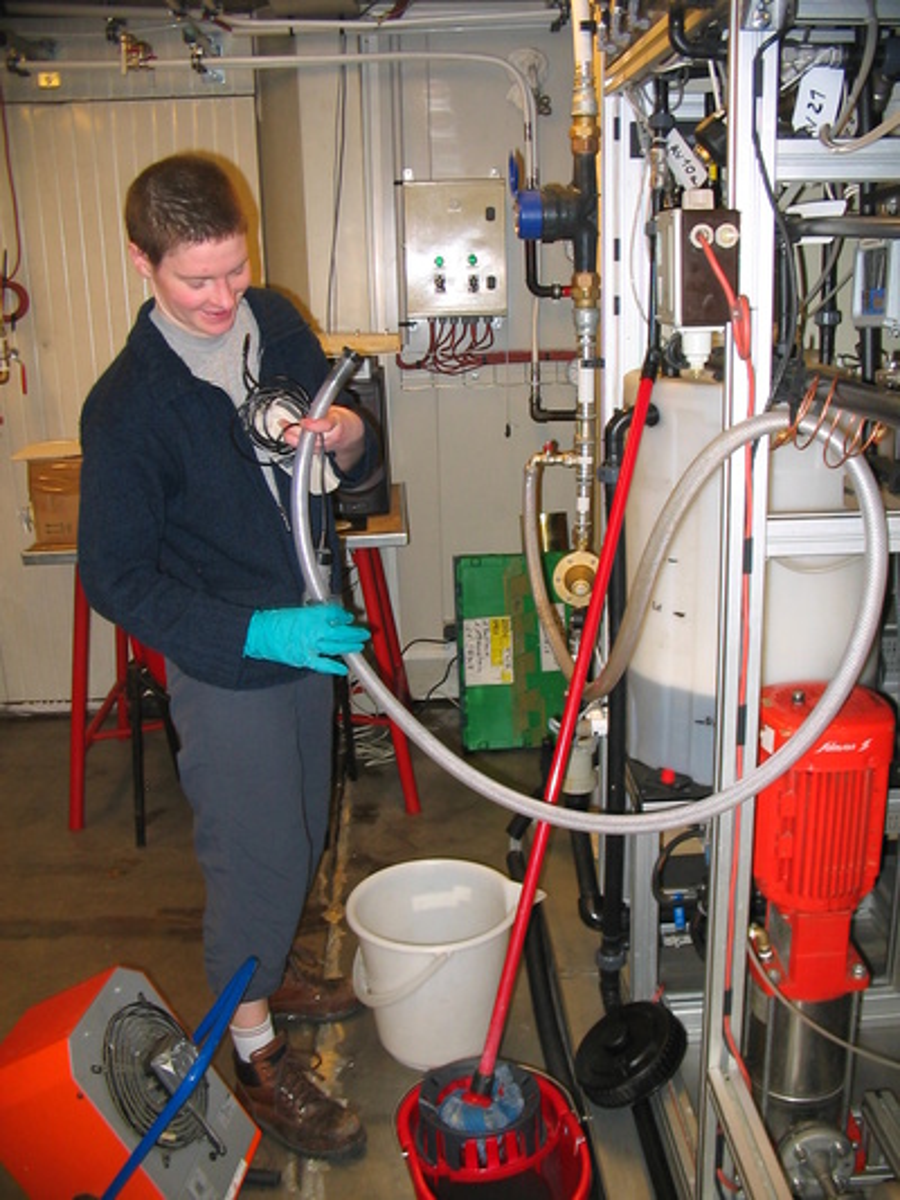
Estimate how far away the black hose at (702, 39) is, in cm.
126.3
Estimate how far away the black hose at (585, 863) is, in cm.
208.0
